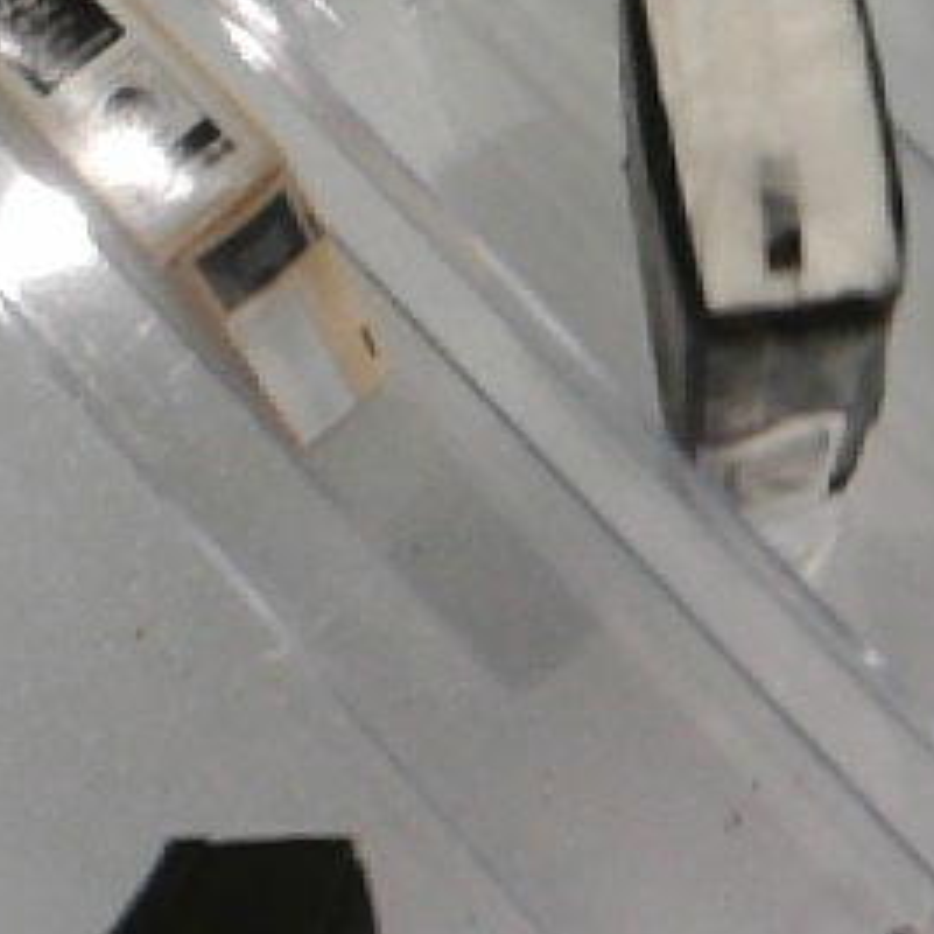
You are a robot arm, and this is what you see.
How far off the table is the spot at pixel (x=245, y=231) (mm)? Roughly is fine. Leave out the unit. 84
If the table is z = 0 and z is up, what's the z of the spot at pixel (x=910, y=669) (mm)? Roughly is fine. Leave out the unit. 0
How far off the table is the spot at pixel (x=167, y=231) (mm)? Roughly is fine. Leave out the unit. 90
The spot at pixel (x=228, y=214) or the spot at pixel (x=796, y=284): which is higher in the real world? spot at pixel (x=796, y=284)
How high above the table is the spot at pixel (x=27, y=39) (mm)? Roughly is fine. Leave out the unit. 91
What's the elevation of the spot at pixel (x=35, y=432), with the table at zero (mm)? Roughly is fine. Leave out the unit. 0
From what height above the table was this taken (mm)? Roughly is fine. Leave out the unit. 311
